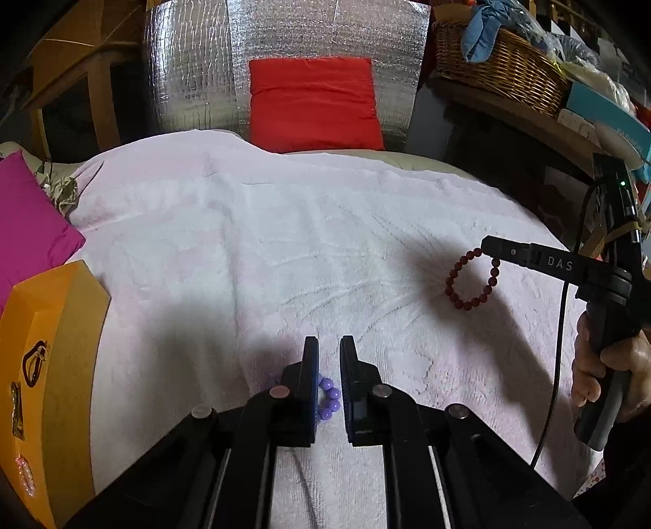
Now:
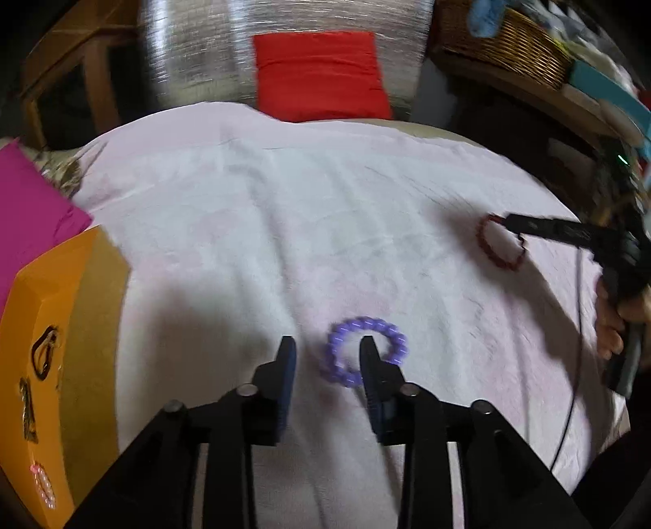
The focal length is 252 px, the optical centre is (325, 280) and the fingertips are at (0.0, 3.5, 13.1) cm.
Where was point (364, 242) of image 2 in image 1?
[316, 291]
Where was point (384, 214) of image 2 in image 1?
[344, 259]
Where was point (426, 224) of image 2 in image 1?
[387, 270]
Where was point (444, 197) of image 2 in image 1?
[415, 239]
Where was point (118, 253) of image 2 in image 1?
[99, 282]
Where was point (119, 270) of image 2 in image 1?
[98, 299]
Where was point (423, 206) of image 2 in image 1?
[389, 250]
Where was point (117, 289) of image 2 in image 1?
[96, 317]
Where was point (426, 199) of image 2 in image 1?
[394, 241]
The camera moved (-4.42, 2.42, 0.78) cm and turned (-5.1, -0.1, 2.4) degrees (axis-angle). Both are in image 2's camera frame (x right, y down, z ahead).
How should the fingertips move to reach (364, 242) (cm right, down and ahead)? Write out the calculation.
In image 1: (316, 291)
Lens distortion: small
Corrected for the turn = (316, 291) rotated by (5.1, 0.1, -2.4) degrees = (316, 269)
Shift in x = 316 - 364 = -48 px
Pixels from centre = 316 - 325 = -9 px
Depth = (focal length × move right - pixels from centre × move ahead) / shift = (252 × (-4.42) - (-9) × 0.78) / (-48) = (-1113.84 - (-7.02)) / (-48) = -1106.82 / (-48) = 23.1 cm
Right of the camera = (x - centre x) × depth / focal length = (364 - 325) × 23.1 / 252 = 3.6 cm
Down from the camera = (y - centre y) × depth / focal length = (242 - 280) × 23.1 / 252 = -3.5 cm
Offset = (right, down, depth) - fingertips = (3.6, -3.5, 23.1) - (0.0, 3.5, 13.1) = (3.6, -7.0, 10.0) cm
Between the fingers? no
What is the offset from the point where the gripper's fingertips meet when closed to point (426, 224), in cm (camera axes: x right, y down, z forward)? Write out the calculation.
In image 1: (387, 270)
Lens distortion: too large to triangulate
Estimated depth ≈ 25.4 cm
Right of the camera ≈ 10.9 cm
Down from the camera ≈ -6.2 cm
Offset = (right, down, depth) - fingertips = (10.9, -6.2, 25.4) - (0.0, 3.5, 13.1) = (10.9, -9.7, 12.3) cm
Between the fingers? no
